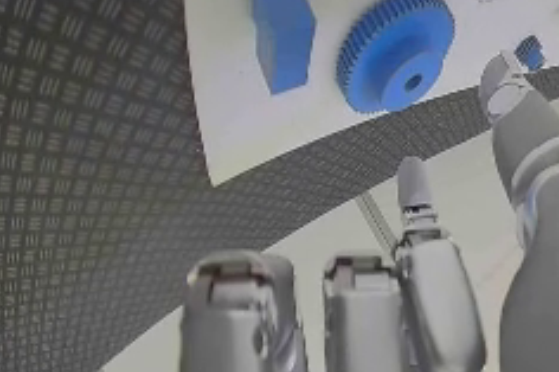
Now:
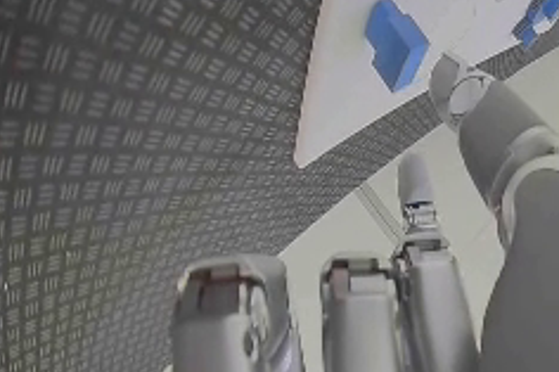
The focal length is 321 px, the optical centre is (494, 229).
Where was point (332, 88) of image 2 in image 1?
[230, 88]
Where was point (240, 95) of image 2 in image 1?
[103, 88]
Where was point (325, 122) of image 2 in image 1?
[236, 131]
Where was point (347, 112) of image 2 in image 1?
[269, 122]
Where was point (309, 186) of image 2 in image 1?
[247, 205]
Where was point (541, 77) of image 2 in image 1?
out of view
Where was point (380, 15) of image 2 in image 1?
out of view
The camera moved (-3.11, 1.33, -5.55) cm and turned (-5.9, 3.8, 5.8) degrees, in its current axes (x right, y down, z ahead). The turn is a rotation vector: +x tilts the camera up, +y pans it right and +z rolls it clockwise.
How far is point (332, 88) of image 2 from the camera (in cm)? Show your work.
Match in image 1: (230, 88)
Lens distortion: too large to triangulate
Estimated depth ≈ 13.5 cm
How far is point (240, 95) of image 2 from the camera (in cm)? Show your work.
Match in image 1: (103, 88)
Lens distortion: too large to triangulate
Estimated depth ≈ 9.3 cm
